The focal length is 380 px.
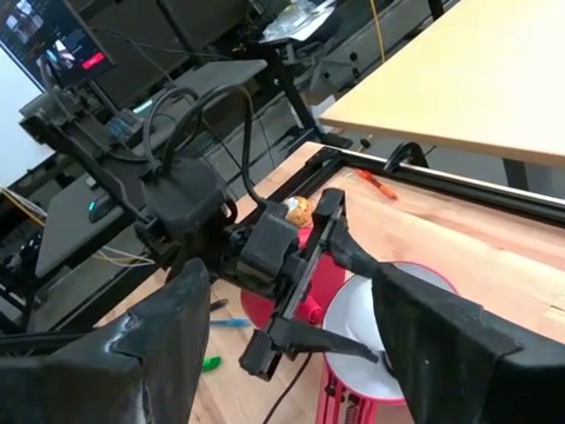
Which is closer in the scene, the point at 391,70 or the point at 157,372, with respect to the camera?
the point at 157,372

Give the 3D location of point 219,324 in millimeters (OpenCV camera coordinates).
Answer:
(-104, 185, 620)

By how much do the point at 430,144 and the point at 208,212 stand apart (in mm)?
599

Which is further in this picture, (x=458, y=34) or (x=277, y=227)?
(x=458, y=34)

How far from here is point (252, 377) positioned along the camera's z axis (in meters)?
0.514

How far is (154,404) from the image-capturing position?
0.062 m

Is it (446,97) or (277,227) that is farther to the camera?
(446,97)

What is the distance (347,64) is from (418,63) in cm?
236.0

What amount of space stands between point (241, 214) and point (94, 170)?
43.6 centimetres

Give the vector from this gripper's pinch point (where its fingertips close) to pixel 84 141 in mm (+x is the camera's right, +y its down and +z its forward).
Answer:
(-228, -99, 306)

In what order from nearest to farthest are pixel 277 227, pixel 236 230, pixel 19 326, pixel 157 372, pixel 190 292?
pixel 157 372 → pixel 190 292 → pixel 277 227 → pixel 236 230 → pixel 19 326

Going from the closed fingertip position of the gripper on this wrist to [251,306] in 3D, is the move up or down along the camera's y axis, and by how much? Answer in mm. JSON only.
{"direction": "down", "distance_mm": 95}

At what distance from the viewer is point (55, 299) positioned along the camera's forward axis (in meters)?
2.793

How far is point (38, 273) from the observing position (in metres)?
0.877

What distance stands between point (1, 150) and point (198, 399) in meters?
2.682

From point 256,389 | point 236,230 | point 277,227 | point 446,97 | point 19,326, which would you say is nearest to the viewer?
point 277,227

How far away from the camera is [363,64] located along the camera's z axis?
3.233m

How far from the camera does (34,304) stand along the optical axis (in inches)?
113.24

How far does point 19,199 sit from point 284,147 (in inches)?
74.70

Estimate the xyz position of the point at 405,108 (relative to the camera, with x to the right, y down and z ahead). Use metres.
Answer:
(0.274, -0.232, 0.878)

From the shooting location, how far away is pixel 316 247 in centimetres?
34.7

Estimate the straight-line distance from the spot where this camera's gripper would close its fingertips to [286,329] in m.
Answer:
0.210

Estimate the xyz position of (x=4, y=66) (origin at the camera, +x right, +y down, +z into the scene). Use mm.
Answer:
(-1778, -929, 2296)

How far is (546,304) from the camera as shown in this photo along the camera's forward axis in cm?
40.8

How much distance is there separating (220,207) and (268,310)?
0.561ft

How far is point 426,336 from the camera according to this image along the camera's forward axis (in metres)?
0.079

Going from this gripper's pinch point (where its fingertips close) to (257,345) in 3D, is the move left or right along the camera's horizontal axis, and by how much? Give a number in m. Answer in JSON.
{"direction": "left", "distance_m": 0.023}
